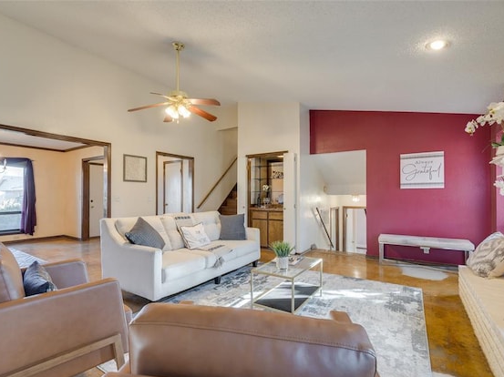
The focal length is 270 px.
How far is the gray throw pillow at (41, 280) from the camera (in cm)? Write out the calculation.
Opposite edges: (34, 261), (42, 293)
Physical size ≈ 20.4 cm
Apparent size = √((42 - 34)² + (293 - 261)²) = 33 px
Distance = focal length · physical size / apparent size = 270 · 20.4 / 33 = 166.9 cm
